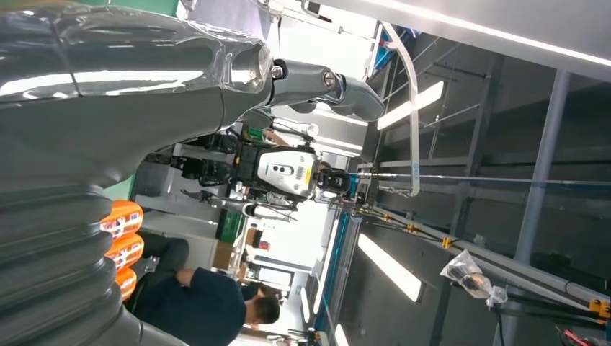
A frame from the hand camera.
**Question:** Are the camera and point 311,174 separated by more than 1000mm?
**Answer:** Yes

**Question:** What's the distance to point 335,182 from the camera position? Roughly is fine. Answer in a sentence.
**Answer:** In this image, the depth of point 335,182 is roughly 166cm.

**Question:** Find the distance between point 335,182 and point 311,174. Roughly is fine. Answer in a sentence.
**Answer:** Measured point to point, point 335,182 and point 311,174 are 21cm apart.

